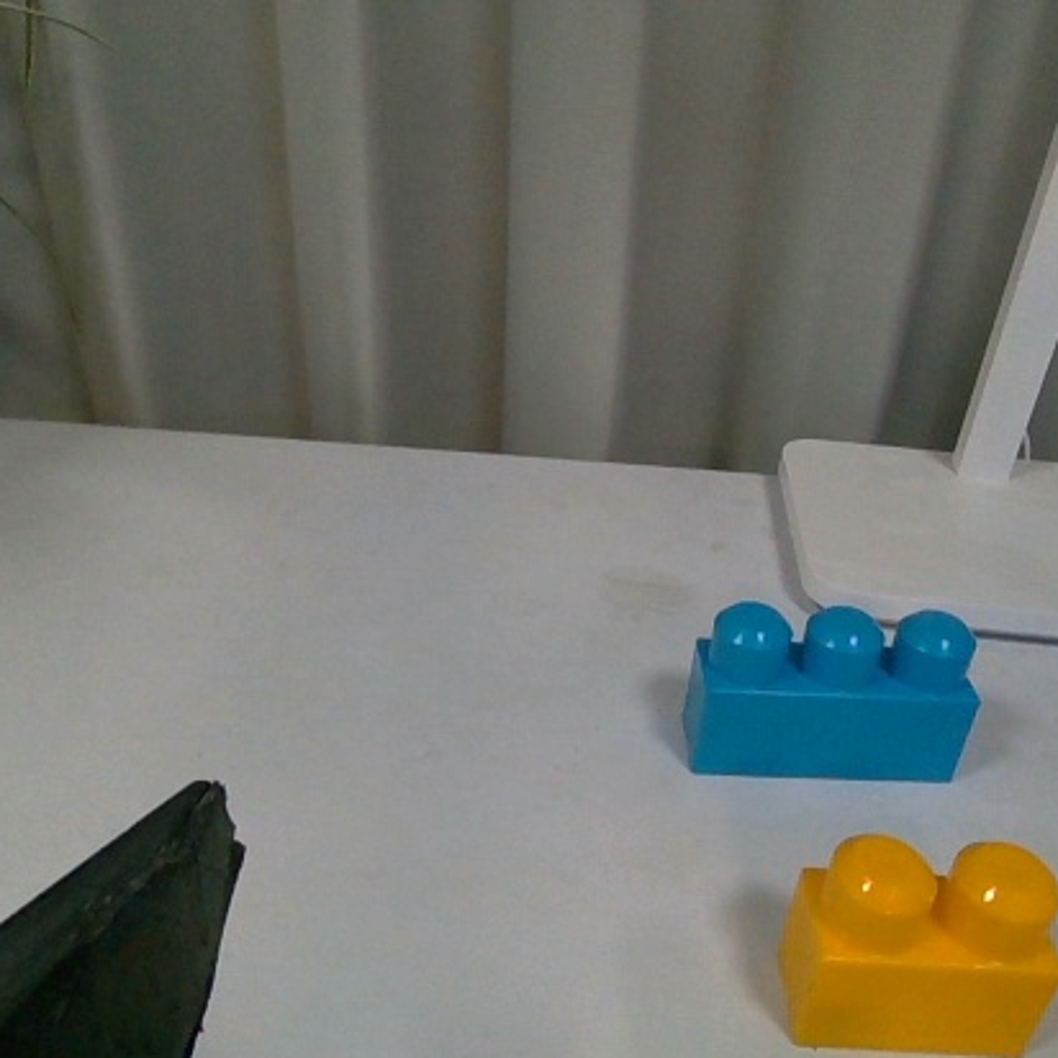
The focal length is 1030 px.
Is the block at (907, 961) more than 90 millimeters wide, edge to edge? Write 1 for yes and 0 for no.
0
